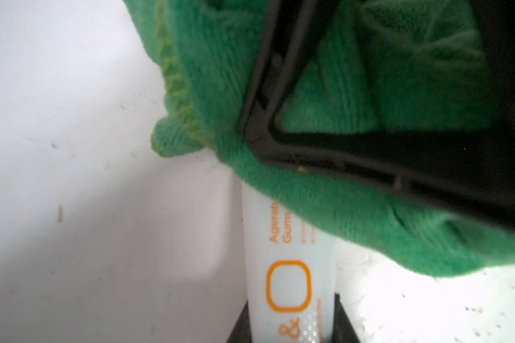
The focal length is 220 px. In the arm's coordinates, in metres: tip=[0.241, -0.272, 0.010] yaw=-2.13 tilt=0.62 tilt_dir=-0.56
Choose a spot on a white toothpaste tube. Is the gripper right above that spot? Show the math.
White toothpaste tube: pixel (306, 322)
Spot straight below the gripper: (289, 302)
Error right in the image ~ 0.005 m
Error up in the image ~ 0.005 m (measured in the arm's xy plane; from this camera angle, the point appears below the landing spot)
Image right, in the arm's axes = (cos(yaw), sin(yaw)) = (cos(-2.13), sin(-2.13)) = (-0.531, -0.848)
Image up, in the arm's axes = (-sin(yaw), cos(yaw)) = (0.848, -0.531)
Move = error right * image right + error up * image up = 0.005 * (-0.531, -0.848) + 0.005 * (0.848, -0.531) = (0.002, -0.007) m
New position = tip + move = (0.241, -0.272) + (0.002, -0.007) = (0.243, -0.279) m
Length of the move = sqrt(0.002**2 + (-0.007)**2) = 0.007 m
Lined up (within 0.02 m)? 0.007 < 0.02, so yes
